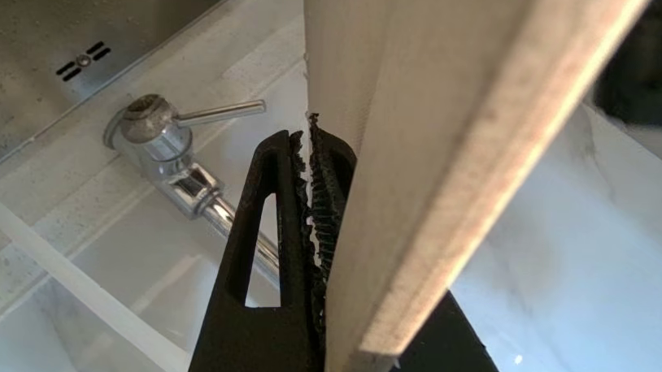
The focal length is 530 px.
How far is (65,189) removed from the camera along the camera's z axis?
0.445 m

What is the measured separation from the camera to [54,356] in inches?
16.34

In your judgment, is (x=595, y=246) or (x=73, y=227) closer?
(x=73, y=227)

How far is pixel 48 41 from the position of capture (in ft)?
1.379

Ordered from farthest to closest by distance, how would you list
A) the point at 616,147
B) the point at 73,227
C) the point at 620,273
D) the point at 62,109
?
1. the point at 616,147
2. the point at 620,273
3. the point at 73,227
4. the point at 62,109

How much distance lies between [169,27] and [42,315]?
27.9 centimetres

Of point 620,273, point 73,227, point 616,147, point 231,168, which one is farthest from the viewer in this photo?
point 616,147

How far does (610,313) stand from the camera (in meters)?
0.552

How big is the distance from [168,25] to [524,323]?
17.22 inches

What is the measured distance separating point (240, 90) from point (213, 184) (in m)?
0.146

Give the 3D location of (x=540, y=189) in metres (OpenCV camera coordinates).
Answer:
(0.223, 0.003, 0.605)

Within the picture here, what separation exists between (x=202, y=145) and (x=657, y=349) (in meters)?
0.475

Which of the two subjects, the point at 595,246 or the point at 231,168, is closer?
the point at 231,168

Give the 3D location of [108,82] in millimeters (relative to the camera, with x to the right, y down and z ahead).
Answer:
(-192, -89, 425)

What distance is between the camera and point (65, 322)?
42.7cm

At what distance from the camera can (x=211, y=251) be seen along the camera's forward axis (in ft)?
1.580

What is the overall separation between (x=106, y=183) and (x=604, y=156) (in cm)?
54.5

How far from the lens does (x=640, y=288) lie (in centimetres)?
56.9

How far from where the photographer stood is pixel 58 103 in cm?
40.5

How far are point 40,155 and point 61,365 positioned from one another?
177mm

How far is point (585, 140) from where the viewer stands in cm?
64.3

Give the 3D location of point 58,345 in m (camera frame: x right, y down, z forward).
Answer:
(-0.230, 0.135, 0.418)

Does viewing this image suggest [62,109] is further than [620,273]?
No
